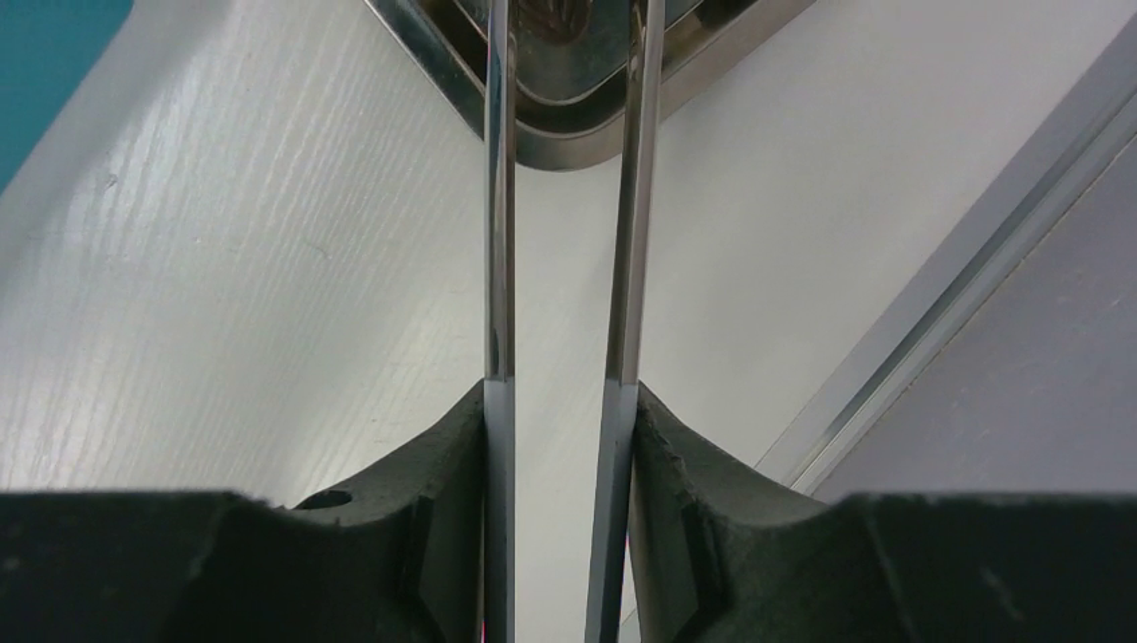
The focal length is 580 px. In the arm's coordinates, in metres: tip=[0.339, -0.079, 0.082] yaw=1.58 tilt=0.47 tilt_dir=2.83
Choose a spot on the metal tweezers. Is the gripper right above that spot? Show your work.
Metal tweezers: pixel (499, 468)
Spot straight below the gripper: (530, 282)
Offset right in the picture: about -0.017 m
Offset up in the picture: about 0.001 m
Picture right, in the arm's axes = (cos(yaw), sin(yaw)) = (cos(1.58), sin(1.58)) = (-0.009, 1.000)
Picture up, in the arm's axes = (-sin(yaw), cos(yaw)) = (-1.000, -0.009)
Move = offset right * picture right + offset up * picture up = -0.017 * (-0.009, 1.000) + 0.001 * (-1.000, -0.009) = (-0.001, -0.017) m
New position = tip + move = (0.339, -0.079) + (-0.001, -0.017) = (0.338, -0.096) m
Length of the move = sqrt((-0.001)^2 + (-0.017)^2) = 0.017 m
Lined up (within 0.02 m)? 0.017 < 0.02, so yes
